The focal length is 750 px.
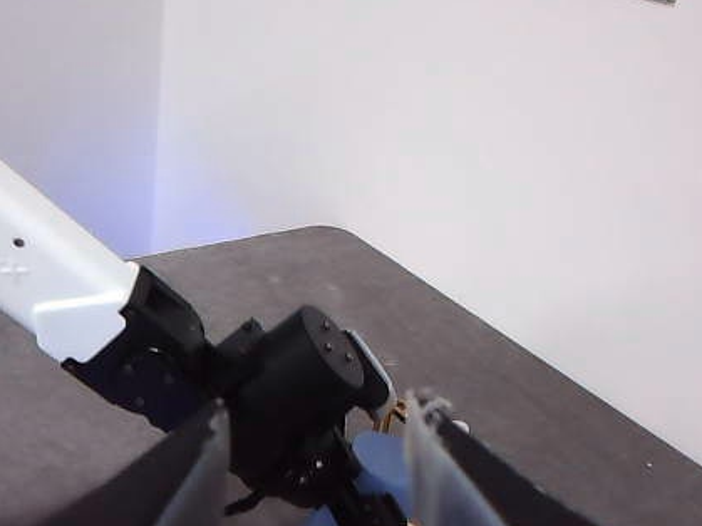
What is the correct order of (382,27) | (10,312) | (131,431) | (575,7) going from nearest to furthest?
1. (10,312)
2. (131,431)
3. (575,7)
4. (382,27)

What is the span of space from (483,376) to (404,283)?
0.217m

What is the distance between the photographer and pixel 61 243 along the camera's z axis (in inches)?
15.13

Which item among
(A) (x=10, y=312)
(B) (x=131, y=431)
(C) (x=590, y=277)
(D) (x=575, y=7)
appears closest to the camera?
(A) (x=10, y=312)

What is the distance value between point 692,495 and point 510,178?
416 millimetres

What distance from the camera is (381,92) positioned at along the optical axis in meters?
1.090

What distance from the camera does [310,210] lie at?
127.2 centimetres

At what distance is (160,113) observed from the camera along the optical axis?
61.06 inches

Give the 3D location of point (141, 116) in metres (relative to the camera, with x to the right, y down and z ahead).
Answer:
(-0.416, -0.291, 1.496)

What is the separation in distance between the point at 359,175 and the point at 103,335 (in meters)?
0.793

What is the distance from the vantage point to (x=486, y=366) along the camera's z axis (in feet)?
3.113

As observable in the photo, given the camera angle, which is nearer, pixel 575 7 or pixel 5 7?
pixel 575 7

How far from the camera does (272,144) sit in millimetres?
1302

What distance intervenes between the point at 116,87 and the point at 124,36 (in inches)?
3.94

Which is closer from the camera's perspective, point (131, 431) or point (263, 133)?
point (131, 431)

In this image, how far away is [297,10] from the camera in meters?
1.178

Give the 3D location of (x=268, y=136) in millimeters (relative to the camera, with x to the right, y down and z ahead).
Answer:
(-142, -219, 1305)

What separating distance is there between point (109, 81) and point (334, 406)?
117.4 centimetres

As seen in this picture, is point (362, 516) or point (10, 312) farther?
point (362, 516)

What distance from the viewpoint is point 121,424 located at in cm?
75.1

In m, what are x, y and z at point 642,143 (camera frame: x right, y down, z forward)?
(0.313, -0.129, 0.825)

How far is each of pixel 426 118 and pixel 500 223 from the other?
181 mm

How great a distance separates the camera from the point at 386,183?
1128 mm
